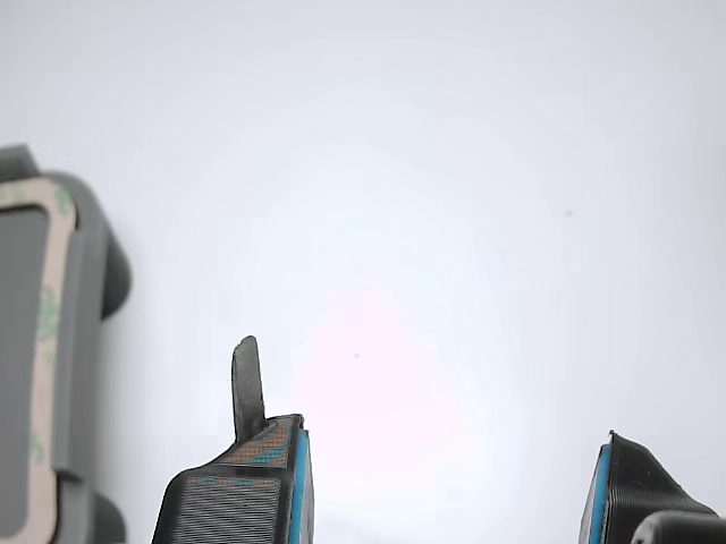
Q: What's the camera depth reading for the point at (119,76)? Use cm.
A: 39.1cm.
Q: Could you estimate how far the point at (281,321) is from the camera? Use cm.
A: 33.2cm.
Q: Is the point at (700,489) less than 20cm out from the lens?
A: No.
Q: From the camera's viewpoint, is the point at (372,455) closer in than the point at (66,85)?
A: Yes.
Q: Guess how far the point at (179,151) is from the lens. Use cm.
A: 36.9cm.
Q: How far apart are the point at (119,76) and the point at (179,151) in real space, point to point? Use cm.
A: 6.8cm.
Q: is the point at (373,380) further away than 80cm from cam
A: No.
Q: Judging from the image, how far is the point at (373,380) from the point at (372,455)? Use cm.
A: 3.2cm.
